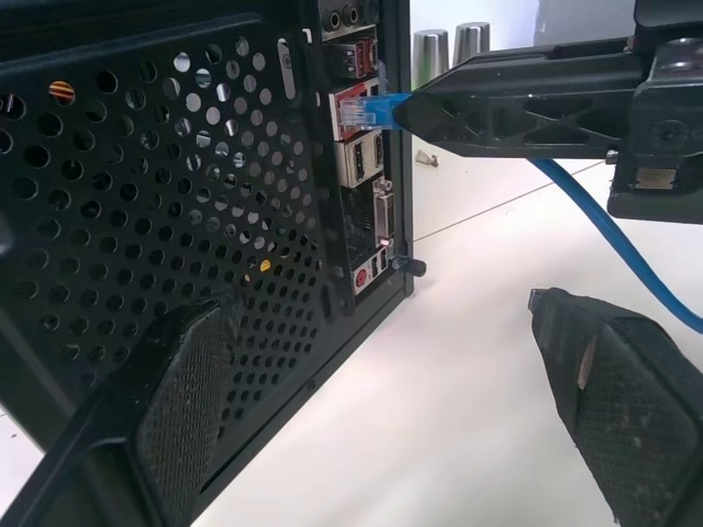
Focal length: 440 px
[request] What's the z-distance of pixel 280,289 from the camera?
1: 173 millimeters
2: 760 millimeters
3: 362 millimeters
4: 82 millimeters
[reply] 1
[request] Give an estimate of the distance between pixel 478,212 and pixel 413,103.
1: 203 millimeters
2: 110 millimeters
[reply] 1
[request] Let me know the depth of pixel 110,335.
1: 339 millimeters
2: 120 millimeters
3: 202 millimeters
[reply] 2
[request] Is it the case that pixel 478,212 is closer to the camera than pixel 178,401?
1: Yes
2: No
[reply] 2
[request] From where this photo was taken, how far away is pixel 413,103?
1: 70 millimeters
2: 143 millimeters
3: 100 millimeters
[reply] 2
[request] Along the viewing direction, how far away is pixel 259,480?
1: 345 millimeters
2: 643 millimeters
3: 185 millimeters
[reply] 3
[request] From where this photo was taken, how far away is pixel 339,243?
1: 350 millimeters
2: 633 millimeters
3: 107 millimeters
4: 193 millimeters
[reply] 4
[request] I'm wondering how far pixel 178,401 is from pixel 339,243.
1: 64 millimeters
2: 132 millimeters
3: 271 millimeters
[reply] 2
